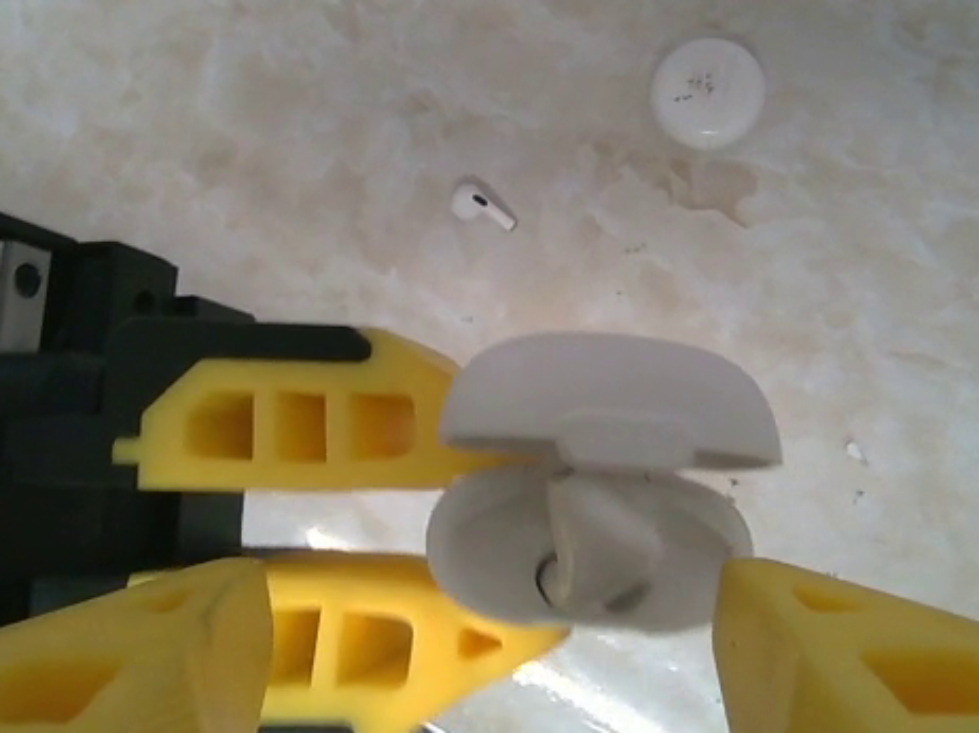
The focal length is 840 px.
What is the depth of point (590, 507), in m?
0.106
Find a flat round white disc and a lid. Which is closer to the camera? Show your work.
Flat round white disc: pixel (708, 94), depth ≈ 36.1 cm
Lid: pixel (615, 403), depth ≈ 10.3 cm
Comparison: 10.3 < 36.1
Answer: lid
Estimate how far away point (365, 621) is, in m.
0.122
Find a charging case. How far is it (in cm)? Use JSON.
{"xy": [681, 568], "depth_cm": 11.2}
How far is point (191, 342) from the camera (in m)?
0.125
